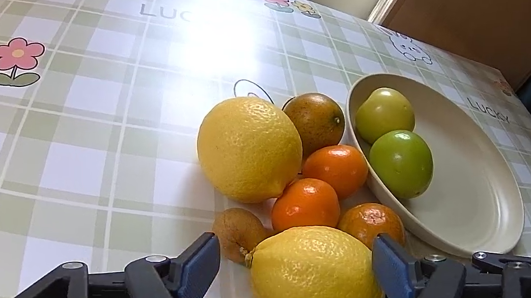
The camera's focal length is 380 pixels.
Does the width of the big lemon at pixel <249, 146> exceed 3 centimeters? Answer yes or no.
Yes.
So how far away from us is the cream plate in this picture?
29.9 centimeters.
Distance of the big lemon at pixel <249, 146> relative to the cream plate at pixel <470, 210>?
21.4 centimeters.
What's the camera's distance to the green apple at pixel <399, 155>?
24.4 centimeters.
